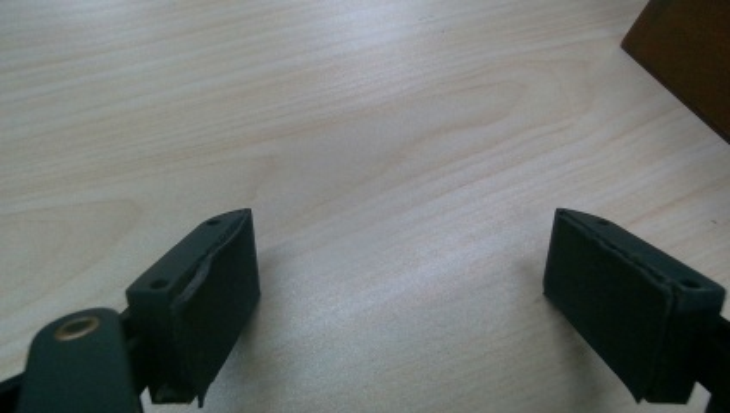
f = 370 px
> From the camera, how far is the spot at (126, 18)? Tell me briefly.
158 millimetres or so.
> Any idea how far the spot at (381, 21) is from the spot at (600, 155)? Answer in a sentence.
I get 100 millimetres.
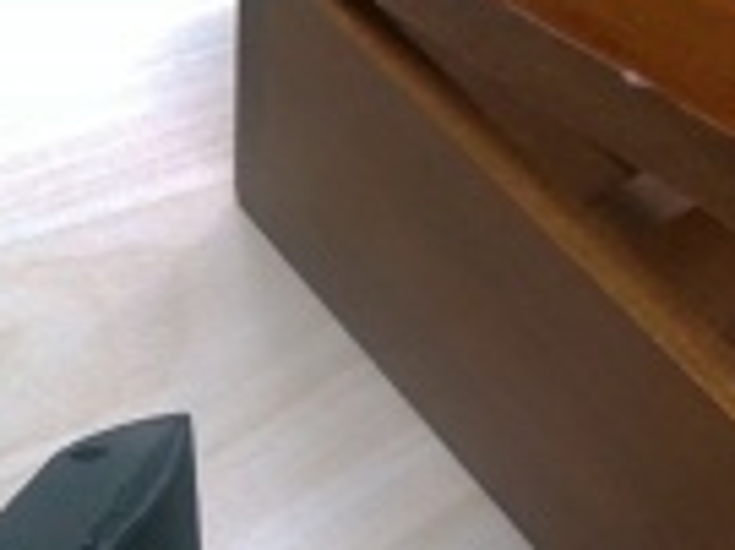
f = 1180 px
> From the camera, how far is the spot at (345, 24)? Tell me briefly.
162 millimetres or so.
> Any idea how far the spot at (345, 24) is from the spot at (530, 193)? Answer in a sentence.
I get 37 millimetres.
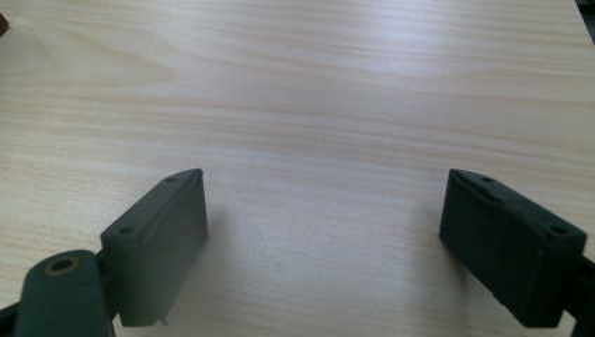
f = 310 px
> From the camera, how far is the spot at (400, 209)? Tell me briefly.
108 millimetres or so.
> Any idea how far the spot at (188, 236) is from the spot at (69, 159)? Answer in a sentence.
I get 73 millimetres.
